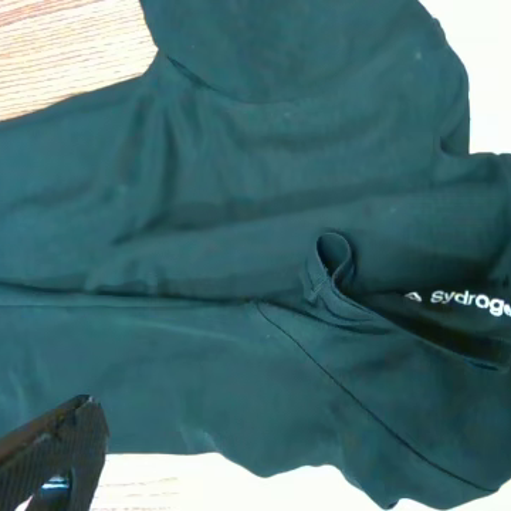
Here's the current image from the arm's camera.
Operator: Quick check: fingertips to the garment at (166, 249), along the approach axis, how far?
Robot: 239 millimetres
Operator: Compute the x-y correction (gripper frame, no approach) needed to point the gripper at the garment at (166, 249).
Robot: 109 millimetres to the left; 67 millimetres down
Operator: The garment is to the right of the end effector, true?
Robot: no
